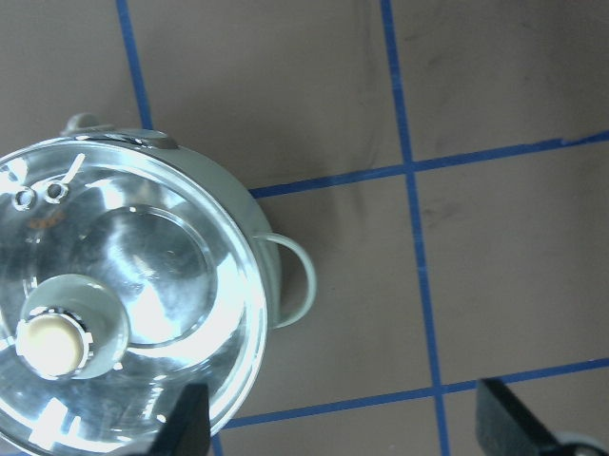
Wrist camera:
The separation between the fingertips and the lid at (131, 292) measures 30cm.
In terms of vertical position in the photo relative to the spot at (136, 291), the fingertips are further down.
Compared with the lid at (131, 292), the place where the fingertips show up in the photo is lower.
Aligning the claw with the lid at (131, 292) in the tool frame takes 17cm to the left and 2cm down.
